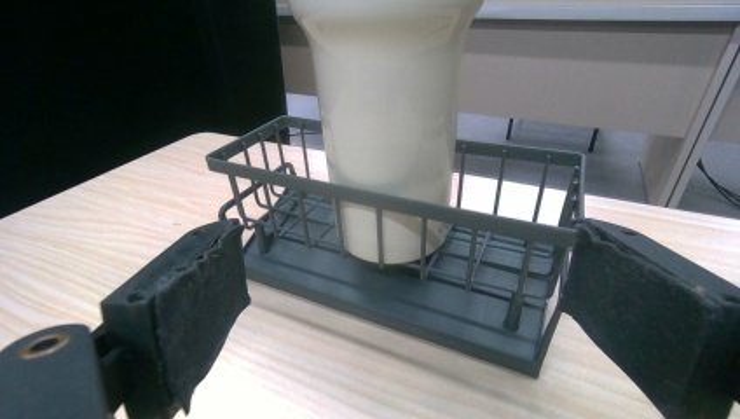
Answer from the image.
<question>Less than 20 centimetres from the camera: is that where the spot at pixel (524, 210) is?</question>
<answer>Nope.</answer>
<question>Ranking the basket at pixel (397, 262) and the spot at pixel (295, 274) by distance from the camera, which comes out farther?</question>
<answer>spot at pixel (295, 274)</answer>
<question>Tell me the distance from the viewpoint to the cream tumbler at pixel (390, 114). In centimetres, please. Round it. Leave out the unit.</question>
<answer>19</answer>
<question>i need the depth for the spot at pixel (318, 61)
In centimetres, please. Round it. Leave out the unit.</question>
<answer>19</answer>
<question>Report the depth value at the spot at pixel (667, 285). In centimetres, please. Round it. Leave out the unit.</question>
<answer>7</answer>
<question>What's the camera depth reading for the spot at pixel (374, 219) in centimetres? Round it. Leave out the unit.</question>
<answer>22</answer>
